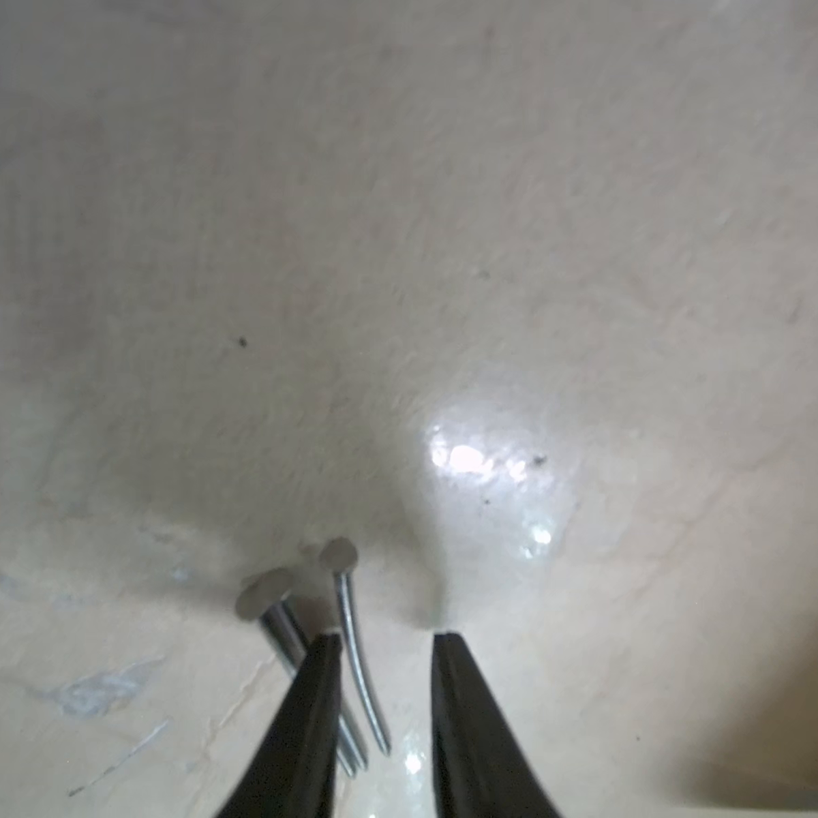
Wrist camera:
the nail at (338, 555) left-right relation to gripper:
Left.
